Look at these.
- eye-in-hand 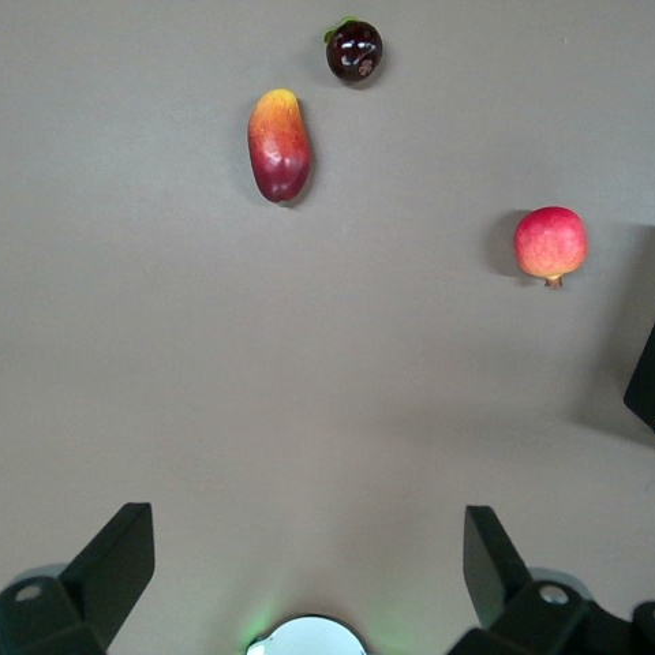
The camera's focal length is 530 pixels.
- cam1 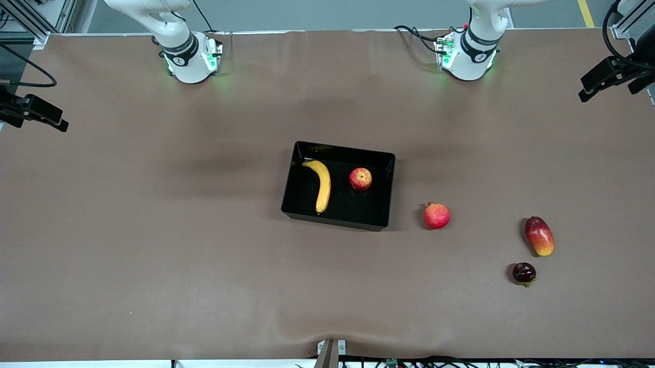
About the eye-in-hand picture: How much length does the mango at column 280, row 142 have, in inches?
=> That's around 4.7 inches.
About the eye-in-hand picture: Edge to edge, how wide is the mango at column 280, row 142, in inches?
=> Best guess: 2.7 inches.
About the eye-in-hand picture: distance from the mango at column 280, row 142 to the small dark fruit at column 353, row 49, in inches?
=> Around 4.8 inches, point to point.
